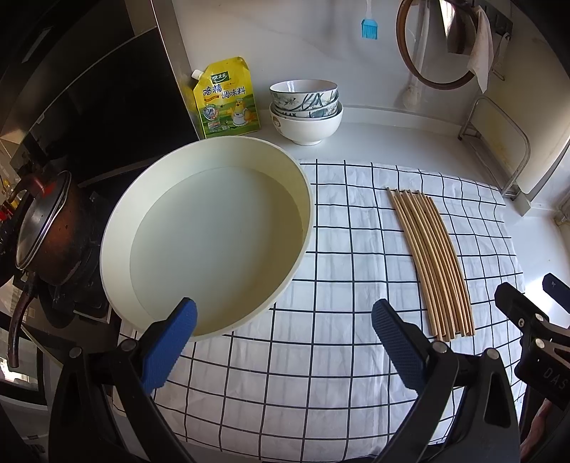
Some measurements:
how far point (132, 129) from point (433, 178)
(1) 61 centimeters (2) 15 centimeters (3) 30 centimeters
(1) 61 centimeters
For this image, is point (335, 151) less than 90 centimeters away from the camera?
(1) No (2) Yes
(2) Yes
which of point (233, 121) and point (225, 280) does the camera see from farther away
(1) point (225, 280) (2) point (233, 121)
(2) point (233, 121)
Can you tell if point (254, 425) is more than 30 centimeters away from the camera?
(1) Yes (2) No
(2) No
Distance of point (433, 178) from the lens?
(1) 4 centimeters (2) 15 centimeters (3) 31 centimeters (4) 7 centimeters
(3) 31 centimeters
